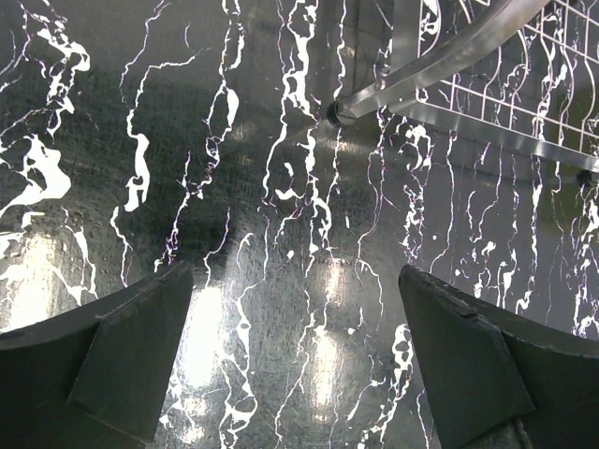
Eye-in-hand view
Q1. Is the spot at (228, 100) nearer to the camera than the spot at (467, 285), or the other way round? Tell me briefly.
A1. The spot at (228, 100), I think.

Q2. Out of the spot at (52, 309) and the spot at (453, 159), which one is the farther away? Tell me briefly.
A2. The more distant is the spot at (453, 159).

Q3. Order the spot at (296, 311) and the spot at (433, 239) by distance to the camera: which is closest? Tell me briefly.
A3. The closer one is the spot at (296, 311).

Q4. how far is the spot at (52, 309) from the spot at (467, 285) in real life
No need to be exact. Tell me briefly.
A4. Straight line: 37 centimeters.

Q5. Tell me if the spot at (388, 344) is beyond 20 centimeters from the camera. Yes or no?
A5. Yes

